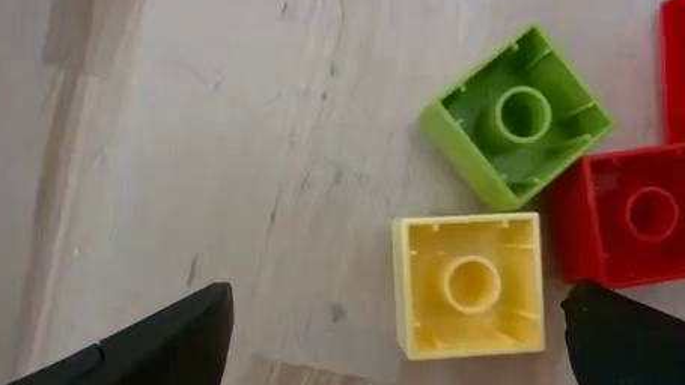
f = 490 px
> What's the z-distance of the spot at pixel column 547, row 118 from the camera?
Close to 111 mm.
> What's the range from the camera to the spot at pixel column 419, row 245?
That's 113 mm.
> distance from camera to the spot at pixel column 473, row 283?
About 112 mm.
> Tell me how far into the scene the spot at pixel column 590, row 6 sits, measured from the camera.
Its depth is about 137 mm.
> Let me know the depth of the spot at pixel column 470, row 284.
Around 112 mm.
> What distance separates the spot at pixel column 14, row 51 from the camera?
It's about 130 mm away.
